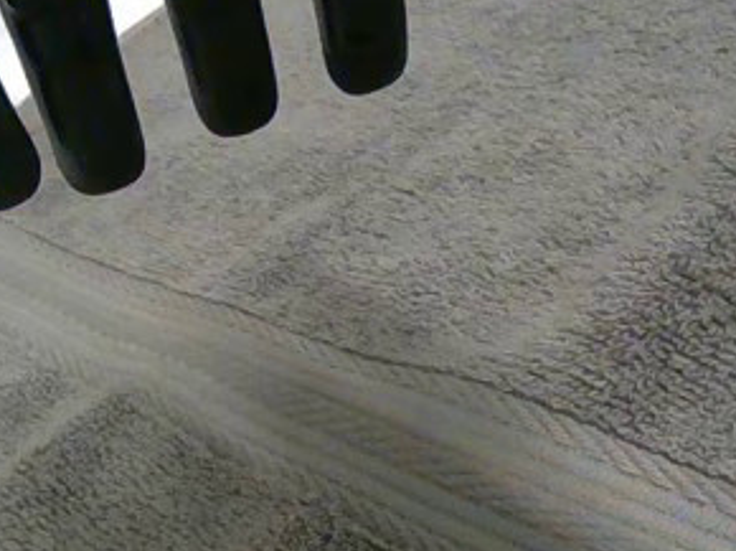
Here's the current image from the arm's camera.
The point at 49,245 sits 0.305 m from the camera.
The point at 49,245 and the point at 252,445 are 0.134 m apart.
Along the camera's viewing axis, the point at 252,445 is 0.202 m out.
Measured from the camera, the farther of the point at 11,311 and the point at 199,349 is the point at 11,311.
